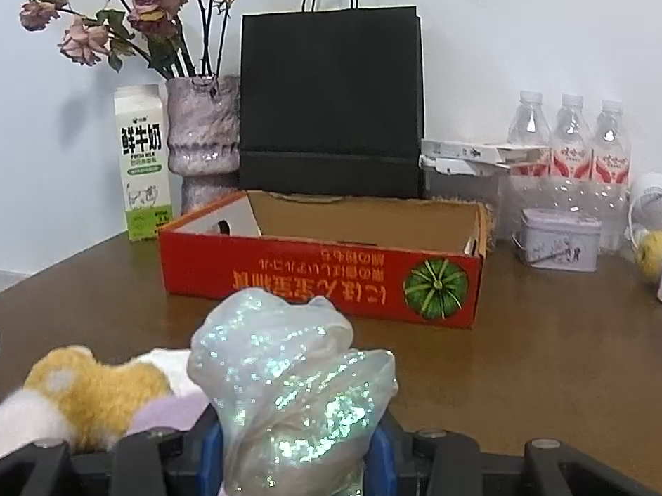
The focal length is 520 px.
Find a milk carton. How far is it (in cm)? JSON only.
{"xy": [141, 120], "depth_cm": 71.6}
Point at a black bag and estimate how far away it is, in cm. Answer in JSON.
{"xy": [332, 95], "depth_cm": 66.1}
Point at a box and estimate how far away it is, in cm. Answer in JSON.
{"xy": [403, 259], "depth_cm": 45.7}
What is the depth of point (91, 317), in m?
0.51
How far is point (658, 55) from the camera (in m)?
0.58
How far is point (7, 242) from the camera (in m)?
1.11
